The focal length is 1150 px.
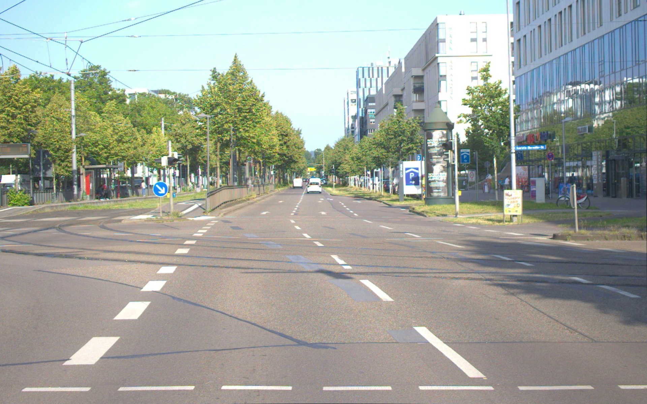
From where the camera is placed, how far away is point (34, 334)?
1103cm

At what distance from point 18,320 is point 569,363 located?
5980 millimetres

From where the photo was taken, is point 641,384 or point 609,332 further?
point 609,332

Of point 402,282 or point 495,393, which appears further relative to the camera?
point 402,282

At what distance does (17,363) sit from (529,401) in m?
4.22

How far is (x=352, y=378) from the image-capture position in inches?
339

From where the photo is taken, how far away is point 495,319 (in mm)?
11983

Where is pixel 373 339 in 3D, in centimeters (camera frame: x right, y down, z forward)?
(48, 130, 1063)

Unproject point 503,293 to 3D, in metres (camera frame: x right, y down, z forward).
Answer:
(2.28, 1.19, 14.48)

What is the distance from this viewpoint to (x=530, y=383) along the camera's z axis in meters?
8.36

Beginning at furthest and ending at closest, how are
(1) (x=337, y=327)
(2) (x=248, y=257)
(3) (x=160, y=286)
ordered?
(2) (x=248, y=257) → (3) (x=160, y=286) → (1) (x=337, y=327)

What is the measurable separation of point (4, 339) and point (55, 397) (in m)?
3.13

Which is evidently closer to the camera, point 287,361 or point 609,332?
point 287,361

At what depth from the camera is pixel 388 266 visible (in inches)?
749

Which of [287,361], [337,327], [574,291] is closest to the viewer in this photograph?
[287,361]

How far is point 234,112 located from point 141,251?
42.7m

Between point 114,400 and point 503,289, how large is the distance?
26.1ft

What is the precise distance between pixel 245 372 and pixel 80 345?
214cm

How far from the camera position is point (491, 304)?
13.4 m

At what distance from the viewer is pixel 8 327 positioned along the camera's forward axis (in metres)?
11.6

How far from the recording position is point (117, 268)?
1923cm

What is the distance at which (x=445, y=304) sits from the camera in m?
13.4

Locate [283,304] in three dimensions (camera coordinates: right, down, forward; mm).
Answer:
(-434, 1218, 13252)
